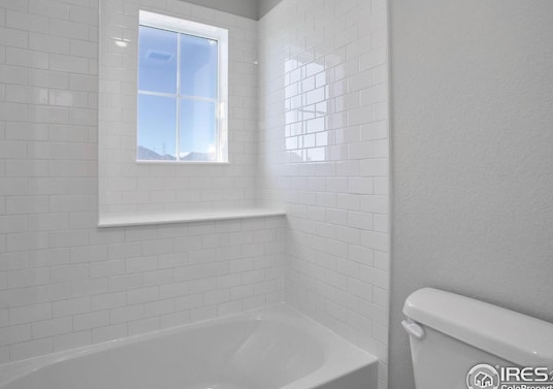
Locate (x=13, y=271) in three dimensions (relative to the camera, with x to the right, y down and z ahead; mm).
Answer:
(-1244, 366, 1570)

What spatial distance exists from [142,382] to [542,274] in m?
1.84

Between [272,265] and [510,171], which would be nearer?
[510,171]

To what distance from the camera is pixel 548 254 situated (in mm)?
1120

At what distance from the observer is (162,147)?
239 cm

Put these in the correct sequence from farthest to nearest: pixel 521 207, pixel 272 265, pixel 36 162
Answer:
pixel 272 265
pixel 36 162
pixel 521 207

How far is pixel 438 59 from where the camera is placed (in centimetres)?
141

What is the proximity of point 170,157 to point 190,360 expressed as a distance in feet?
4.37

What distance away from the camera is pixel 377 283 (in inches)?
65.6

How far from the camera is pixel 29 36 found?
159 centimetres

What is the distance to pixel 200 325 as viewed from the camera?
1992 millimetres

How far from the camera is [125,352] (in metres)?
1.75

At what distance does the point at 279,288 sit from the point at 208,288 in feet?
1.63

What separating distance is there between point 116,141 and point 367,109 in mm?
1536

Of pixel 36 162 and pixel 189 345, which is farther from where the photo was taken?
pixel 189 345

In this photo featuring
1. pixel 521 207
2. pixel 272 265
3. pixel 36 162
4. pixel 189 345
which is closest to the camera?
pixel 521 207

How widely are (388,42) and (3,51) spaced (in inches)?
70.0

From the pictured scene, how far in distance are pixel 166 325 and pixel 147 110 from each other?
142 centimetres

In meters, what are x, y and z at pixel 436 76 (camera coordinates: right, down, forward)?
(0.65, -0.48, 1.42)

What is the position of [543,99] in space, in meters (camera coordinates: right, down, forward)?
(0.84, -0.30, 1.12)

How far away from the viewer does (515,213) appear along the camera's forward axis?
1.19 meters

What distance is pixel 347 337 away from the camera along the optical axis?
1.83 meters
